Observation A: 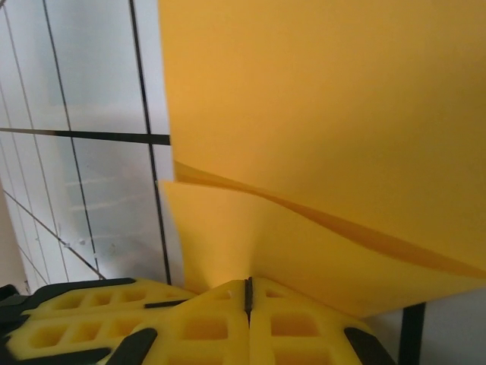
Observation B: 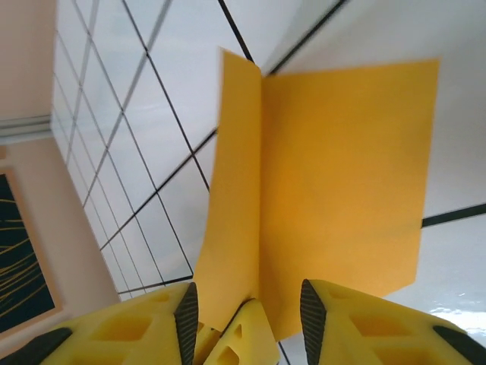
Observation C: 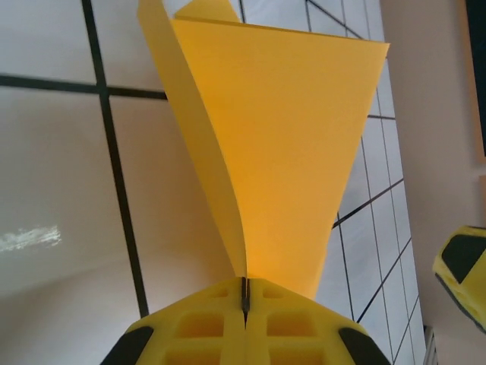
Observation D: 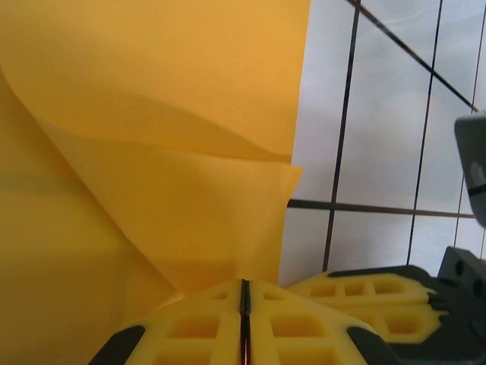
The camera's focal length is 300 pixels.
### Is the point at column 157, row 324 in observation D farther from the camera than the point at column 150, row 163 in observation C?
No

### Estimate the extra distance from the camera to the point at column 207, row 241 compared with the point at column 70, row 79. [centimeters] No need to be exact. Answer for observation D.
2

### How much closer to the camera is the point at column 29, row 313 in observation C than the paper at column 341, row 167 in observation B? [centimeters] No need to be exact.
6

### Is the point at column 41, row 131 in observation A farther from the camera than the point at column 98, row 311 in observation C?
Yes

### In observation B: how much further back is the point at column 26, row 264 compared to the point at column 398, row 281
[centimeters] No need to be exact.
47

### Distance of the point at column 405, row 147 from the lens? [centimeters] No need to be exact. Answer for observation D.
19

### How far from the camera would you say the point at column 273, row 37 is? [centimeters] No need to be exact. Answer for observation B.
16

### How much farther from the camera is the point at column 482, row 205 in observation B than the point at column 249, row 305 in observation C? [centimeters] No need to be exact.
4

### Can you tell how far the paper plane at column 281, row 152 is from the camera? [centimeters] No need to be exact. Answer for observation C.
9

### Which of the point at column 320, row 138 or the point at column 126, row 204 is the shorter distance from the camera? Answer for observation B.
point at column 320, row 138

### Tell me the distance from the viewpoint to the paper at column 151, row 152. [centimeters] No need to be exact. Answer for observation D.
9

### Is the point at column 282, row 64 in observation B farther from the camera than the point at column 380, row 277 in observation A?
Yes

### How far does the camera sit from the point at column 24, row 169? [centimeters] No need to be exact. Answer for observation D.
7

